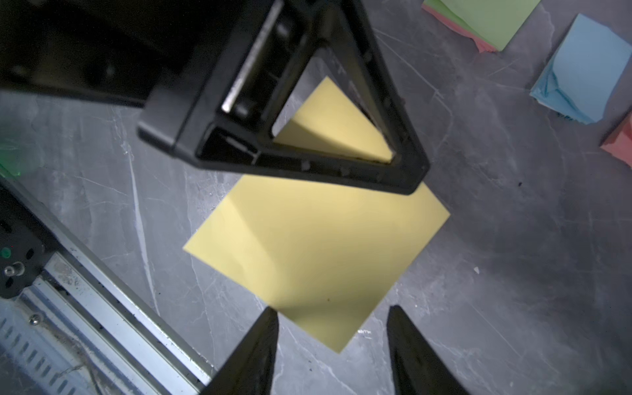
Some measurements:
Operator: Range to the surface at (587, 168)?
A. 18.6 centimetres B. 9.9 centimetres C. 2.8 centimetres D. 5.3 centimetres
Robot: A
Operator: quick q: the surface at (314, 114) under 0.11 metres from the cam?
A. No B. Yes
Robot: B
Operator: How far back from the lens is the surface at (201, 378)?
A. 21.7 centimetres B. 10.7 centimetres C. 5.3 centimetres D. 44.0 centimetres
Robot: A
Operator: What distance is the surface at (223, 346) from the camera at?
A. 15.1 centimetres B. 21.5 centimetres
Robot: B
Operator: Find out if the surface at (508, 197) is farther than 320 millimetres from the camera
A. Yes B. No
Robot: B
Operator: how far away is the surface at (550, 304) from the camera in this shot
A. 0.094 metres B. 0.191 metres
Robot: B
